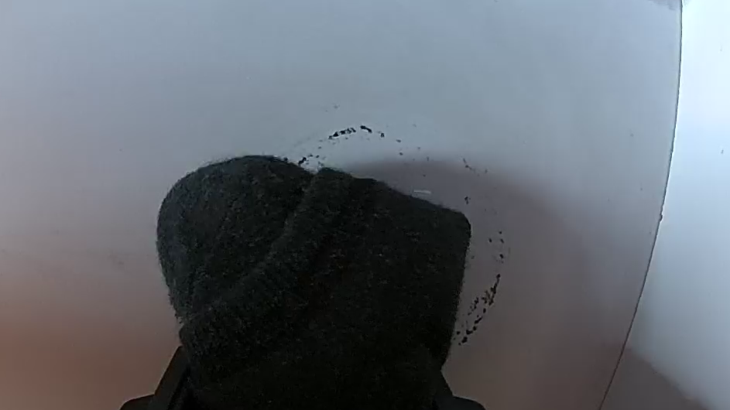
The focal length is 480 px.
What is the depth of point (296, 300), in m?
0.093
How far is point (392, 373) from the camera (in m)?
0.090
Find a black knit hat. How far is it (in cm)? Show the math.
Pixel: (316, 289)
Endpoints: (182, 327), (436, 378)
Span in the image = √((436 − 182)² + (378 − 327)²) = 259 px
Physical span ≈ 5.3 cm
Distance = focal length × physical span / span in the image = 480 × 5.3 / 259 = 9.8 cm
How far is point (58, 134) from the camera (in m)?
0.130
